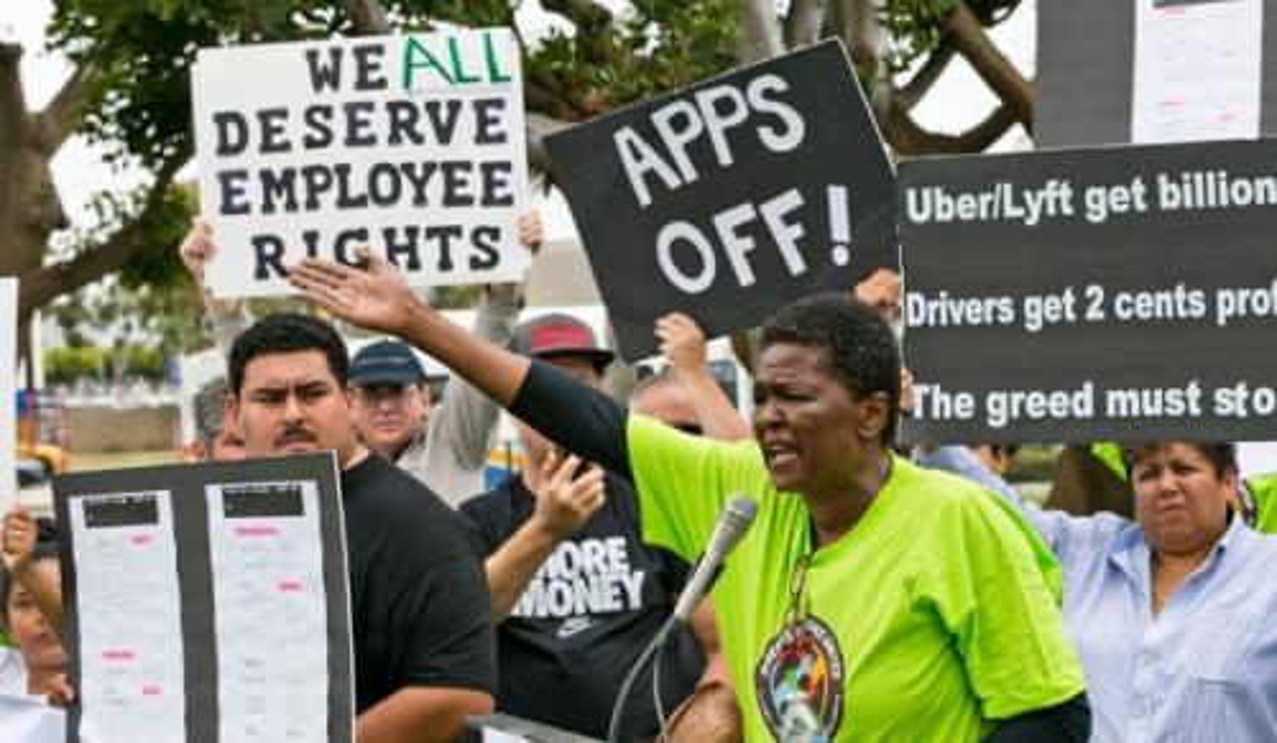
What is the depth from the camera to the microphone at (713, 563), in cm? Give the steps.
Edge pixels: (749, 496), (679, 619)
Physical size parallel to the image plane ≈ 20.7 cm
Size in pixels = √((749 - 679)² + (619 - 496)²) = 142 px
Focal length ≈ 2620 px
Depth = focal length · physical size / size in pixels = 2620 · 20.7 / 142 = 381.9 cm
